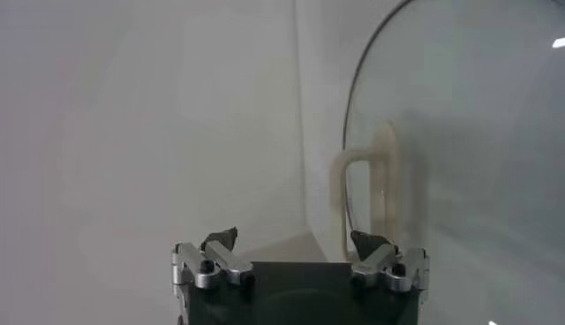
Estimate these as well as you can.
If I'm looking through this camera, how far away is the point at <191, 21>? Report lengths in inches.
19.1 in.

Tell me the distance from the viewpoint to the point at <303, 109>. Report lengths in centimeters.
The depth is 53.9 cm.

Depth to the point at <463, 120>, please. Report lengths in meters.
The depth is 0.169 m.

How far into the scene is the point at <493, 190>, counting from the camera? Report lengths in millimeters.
Depth: 158 mm.

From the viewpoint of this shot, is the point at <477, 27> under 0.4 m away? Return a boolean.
True

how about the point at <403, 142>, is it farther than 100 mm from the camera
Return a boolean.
True

